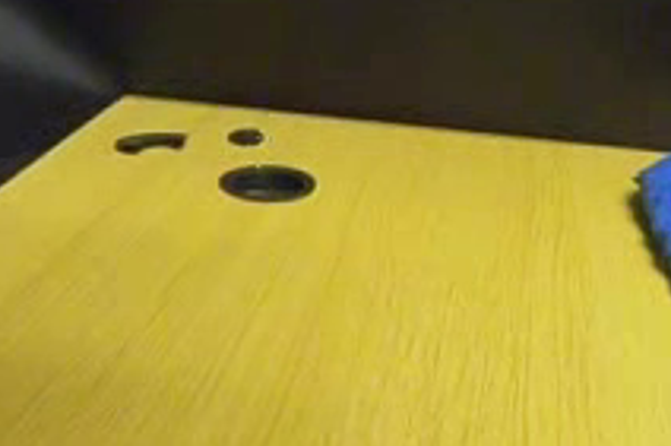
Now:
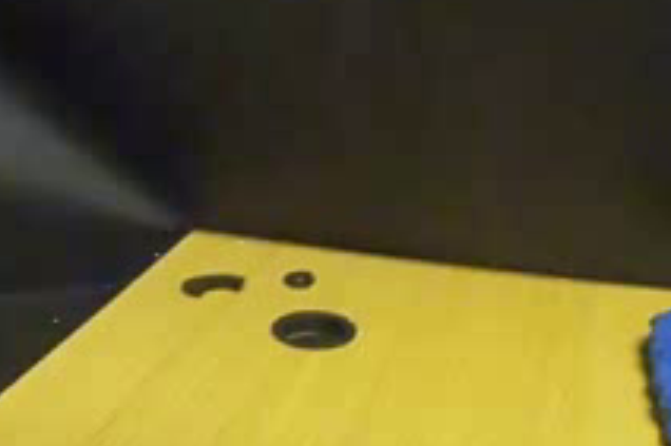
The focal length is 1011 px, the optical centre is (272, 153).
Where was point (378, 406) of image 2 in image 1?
[344, 260]
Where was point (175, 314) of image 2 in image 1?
[108, 173]
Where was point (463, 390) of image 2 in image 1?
[439, 242]
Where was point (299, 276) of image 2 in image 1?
[245, 134]
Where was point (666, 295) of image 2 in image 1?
[648, 153]
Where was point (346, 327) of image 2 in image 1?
[303, 180]
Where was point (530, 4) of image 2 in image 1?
out of view
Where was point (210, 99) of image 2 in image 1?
out of view
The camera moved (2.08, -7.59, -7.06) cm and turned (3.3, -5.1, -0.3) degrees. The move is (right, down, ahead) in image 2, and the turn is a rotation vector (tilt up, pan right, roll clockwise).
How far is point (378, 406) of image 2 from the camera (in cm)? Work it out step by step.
Match in image 1: (344, 260)
Lens distortion: too large to triangulate
Depth ≈ 56.7 cm
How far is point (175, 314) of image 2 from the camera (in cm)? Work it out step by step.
Match in image 1: (108, 173)
Lens distortion: too large to triangulate
Depth ≈ 67.9 cm
